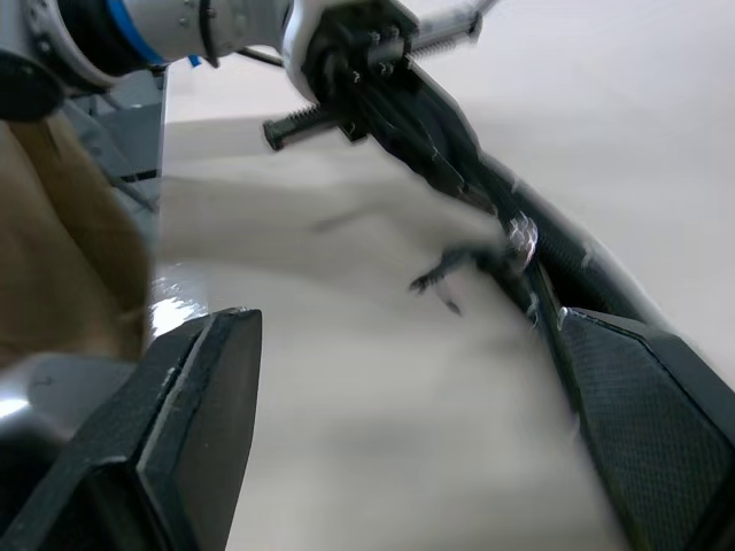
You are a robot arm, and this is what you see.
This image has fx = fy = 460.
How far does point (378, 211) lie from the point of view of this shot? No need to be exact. Approx. 29 centimeters.
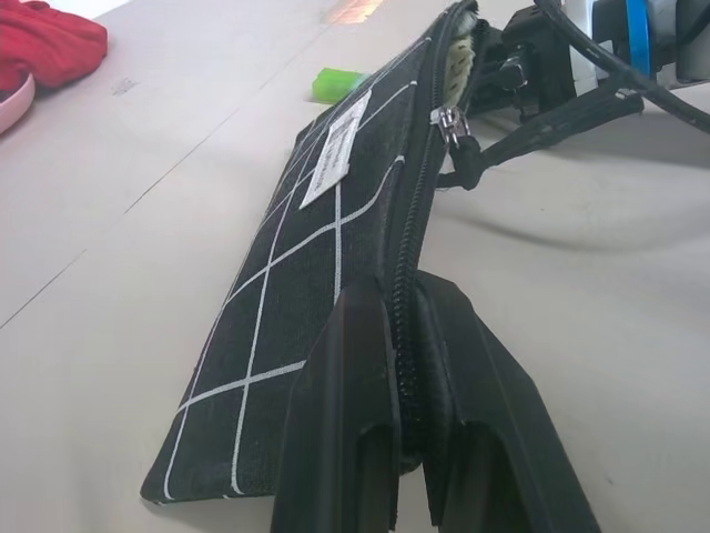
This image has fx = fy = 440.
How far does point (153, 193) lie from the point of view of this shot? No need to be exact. Approx. 30 centimeters.
